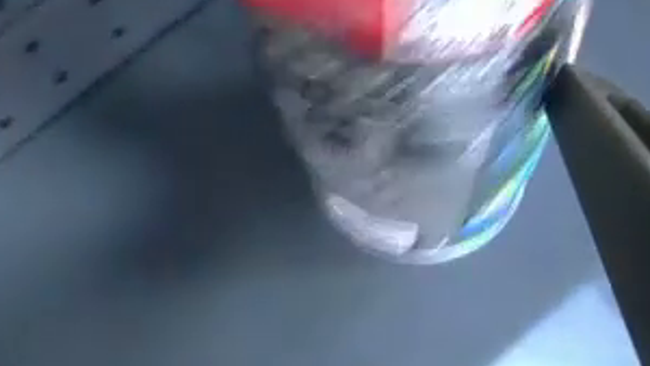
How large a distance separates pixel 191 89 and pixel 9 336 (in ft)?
0.34

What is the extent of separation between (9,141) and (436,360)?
0.16 meters

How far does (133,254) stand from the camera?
0.748ft

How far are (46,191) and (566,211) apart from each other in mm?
168

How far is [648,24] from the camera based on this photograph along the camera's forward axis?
0.835 feet

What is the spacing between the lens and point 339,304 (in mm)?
223

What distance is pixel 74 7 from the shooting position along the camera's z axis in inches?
8.04

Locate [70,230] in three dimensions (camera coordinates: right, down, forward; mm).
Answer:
(-85, 16, 230)

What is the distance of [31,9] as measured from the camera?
19.1 centimetres

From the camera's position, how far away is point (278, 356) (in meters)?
0.22

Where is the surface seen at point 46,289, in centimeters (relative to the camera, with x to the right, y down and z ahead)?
(-9.1, 3.5, 22.4)

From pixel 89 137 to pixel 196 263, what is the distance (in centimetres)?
5.9

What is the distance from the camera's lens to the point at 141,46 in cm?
24.5

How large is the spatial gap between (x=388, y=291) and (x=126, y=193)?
0.09 m

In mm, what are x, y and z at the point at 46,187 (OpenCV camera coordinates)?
(-96, 2, 234)

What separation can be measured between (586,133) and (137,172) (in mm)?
156

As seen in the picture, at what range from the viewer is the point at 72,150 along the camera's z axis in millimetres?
238

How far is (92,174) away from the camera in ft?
0.77
